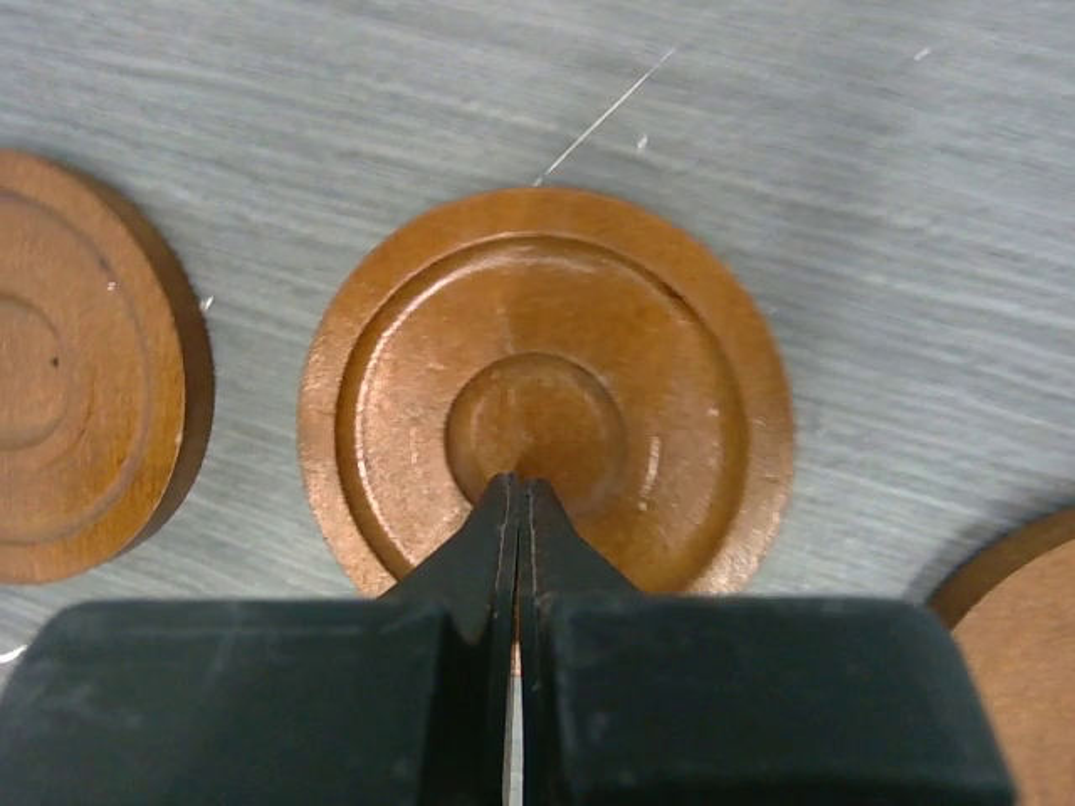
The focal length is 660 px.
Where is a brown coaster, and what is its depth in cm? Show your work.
Pixel: (106, 365)
Edges: (106, 188), (106, 558)
Apparent span = 558 - 188 = 370 px
True span ≈ 9.0 cm
Distance from the camera = focal length × true span / apparent span = 660 × 9.0 / 370 = 16.1 cm
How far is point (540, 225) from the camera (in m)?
0.137
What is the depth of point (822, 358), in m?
0.142
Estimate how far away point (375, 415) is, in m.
0.151
